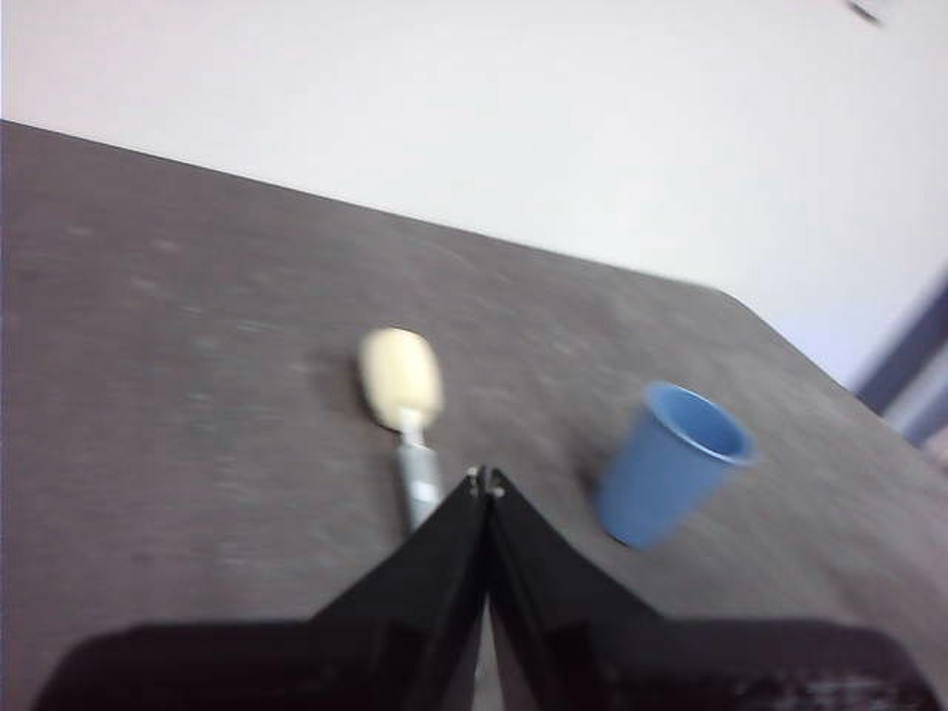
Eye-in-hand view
What is the distance between the camera and the cup brush at column 403, row 388?
A. 48.1 cm B. 101.8 cm
A. 48.1 cm
To grab the cup brush at column 403, row 388, do I steer left or right?
A. left B. right
A. left
